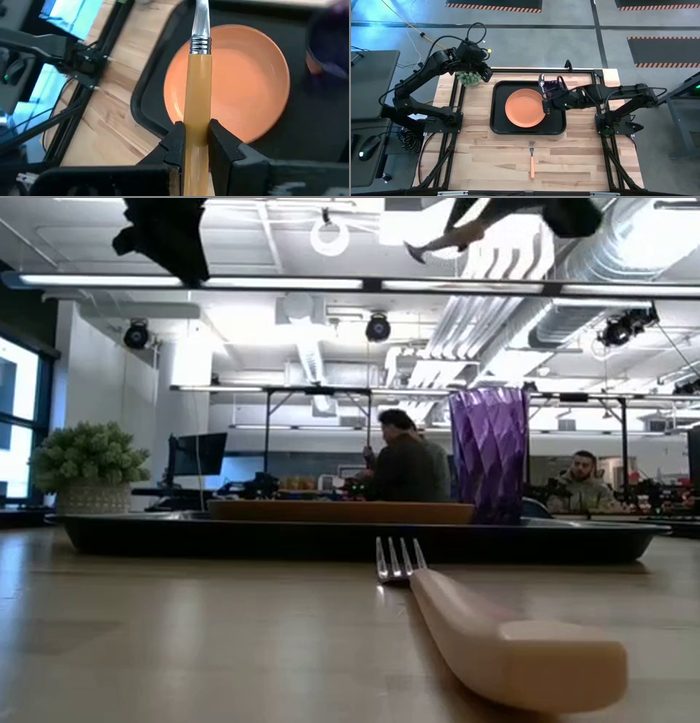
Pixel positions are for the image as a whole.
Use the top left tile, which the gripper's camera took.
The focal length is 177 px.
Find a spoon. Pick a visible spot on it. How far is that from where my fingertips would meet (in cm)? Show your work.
Where the fingertips would meet: at (194, 128), depth: about 10.9 cm
Spoon: at (197, 93), depth: about 9.9 cm
Ahead = object depth - fingertip depth = 9.9 - 10.9 = -1.0 cm
Right of the fingertips: about 0.1 cm
Down from the fingertips: about -2.1 cm
Total distance = sqrt(ahead^2 + right^2 + down^2) = sqrt((-1.0)^2 + 0.1^2 + (-2.1)^2) = 2.3 cm
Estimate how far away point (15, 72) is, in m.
0.72
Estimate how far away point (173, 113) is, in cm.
39.7
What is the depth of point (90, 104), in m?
0.59
